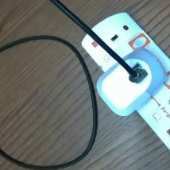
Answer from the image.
Q: How far into the scene is point <106, 68>, counting from the camera in m?
A: ~0.295 m
Q: I want to know how far point <114, 35> is from the camera. Give it in m.
A: ~0.293 m
Q: Quick one: depth of point <104, 66> in m?
A: ~0.297 m
Q: Report the depth value at point <16, 118>. Give it in m.
A: ~0.364 m
Q: What's the distance to point <145, 44> from the camera position in m?
A: ~0.284 m
